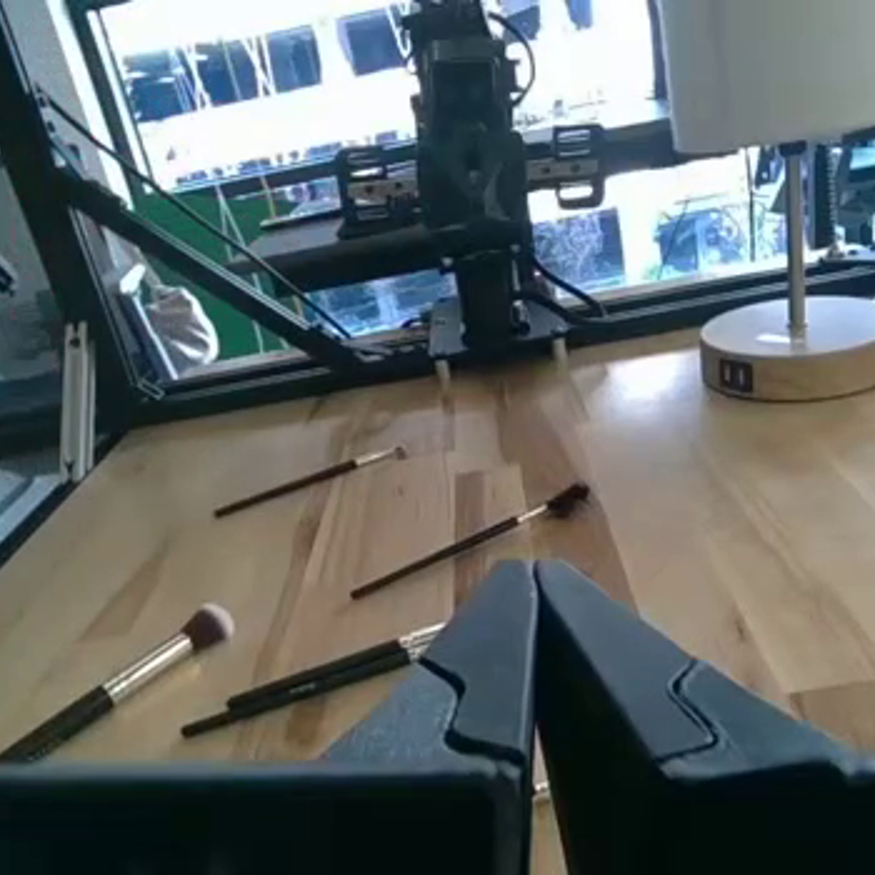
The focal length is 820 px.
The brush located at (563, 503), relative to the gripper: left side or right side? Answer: Right, that's it.
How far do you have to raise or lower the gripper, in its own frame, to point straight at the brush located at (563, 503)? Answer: The gripper should go 14.1 cm down.
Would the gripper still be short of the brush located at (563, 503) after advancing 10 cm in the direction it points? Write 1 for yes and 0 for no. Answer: 1
